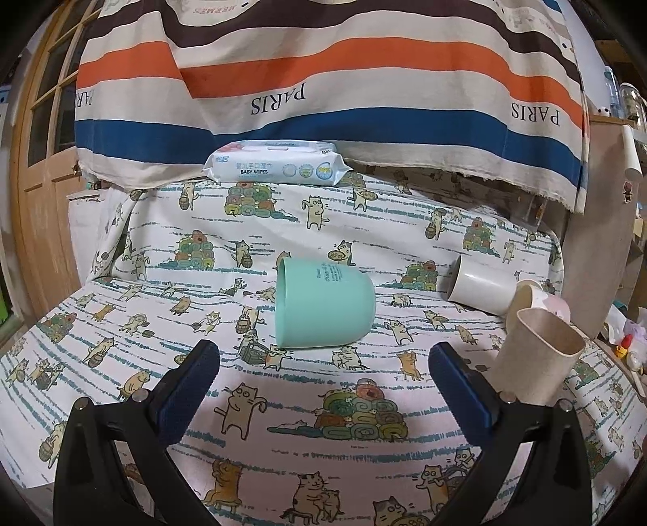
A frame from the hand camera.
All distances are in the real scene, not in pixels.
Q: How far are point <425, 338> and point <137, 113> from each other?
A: 0.528 metres.
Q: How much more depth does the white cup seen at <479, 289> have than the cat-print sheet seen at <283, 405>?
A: 0.154 metres.
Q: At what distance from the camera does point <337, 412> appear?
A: 0.180 metres.
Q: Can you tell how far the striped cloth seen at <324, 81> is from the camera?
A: 0.332 metres.
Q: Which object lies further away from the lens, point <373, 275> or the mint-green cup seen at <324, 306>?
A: Point <373, 275>.
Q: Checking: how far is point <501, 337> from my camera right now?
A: 0.290 metres.
